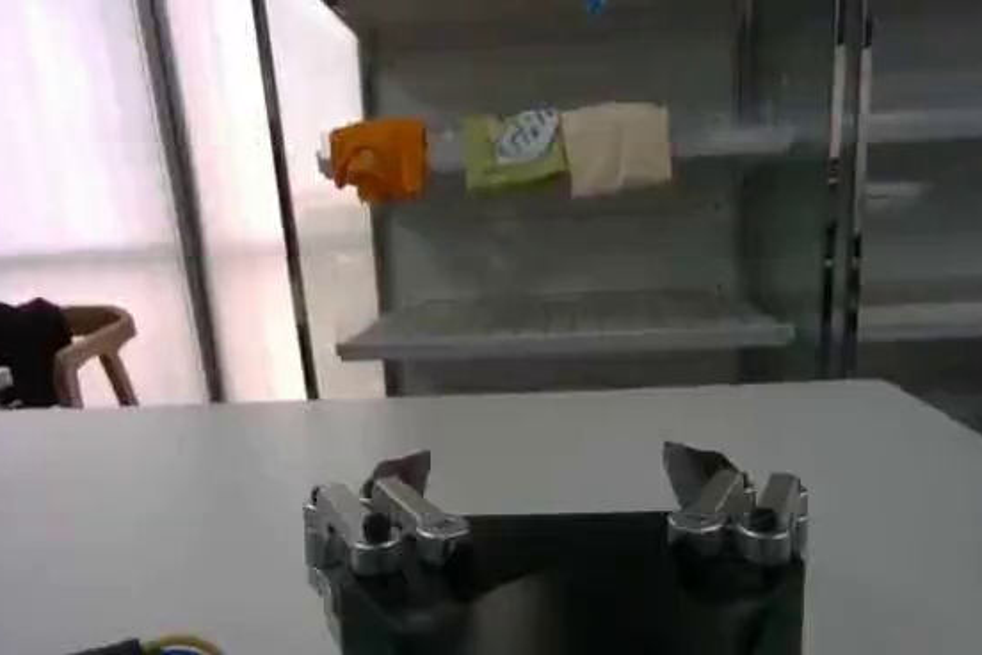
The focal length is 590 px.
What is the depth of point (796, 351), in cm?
117.6
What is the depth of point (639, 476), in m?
0.444
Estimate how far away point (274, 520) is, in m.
0.407
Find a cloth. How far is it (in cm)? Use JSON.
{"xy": [614, 132], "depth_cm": 108.5}
